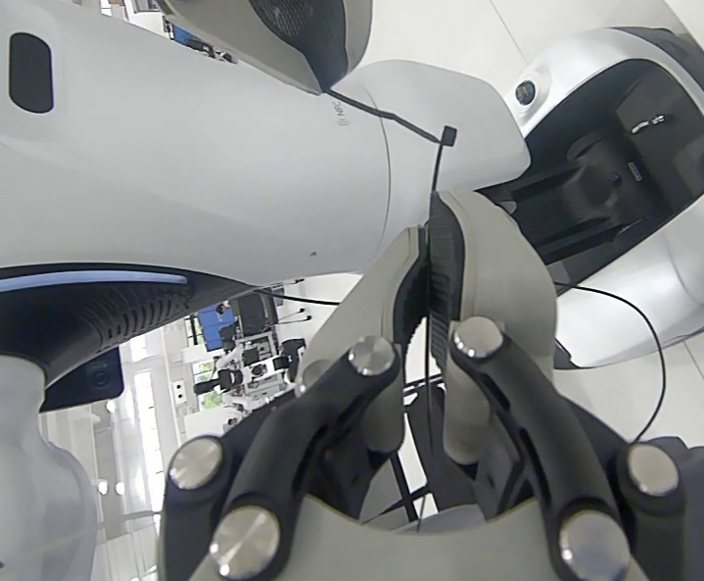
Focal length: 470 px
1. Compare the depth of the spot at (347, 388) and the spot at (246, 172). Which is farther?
the spot at (246, 172)
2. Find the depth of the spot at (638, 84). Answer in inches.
roughly 28.3 in
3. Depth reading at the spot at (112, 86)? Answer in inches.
roughly 12.4 in
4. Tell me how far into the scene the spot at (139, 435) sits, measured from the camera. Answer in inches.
roughly 156.8 in
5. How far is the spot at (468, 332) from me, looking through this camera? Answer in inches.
roughly 3.4 in
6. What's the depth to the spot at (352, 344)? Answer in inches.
roughly 3.6 in
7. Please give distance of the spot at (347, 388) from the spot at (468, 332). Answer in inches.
roughly 0.9 in
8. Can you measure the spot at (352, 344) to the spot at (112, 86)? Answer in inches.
roughly 12.3 in
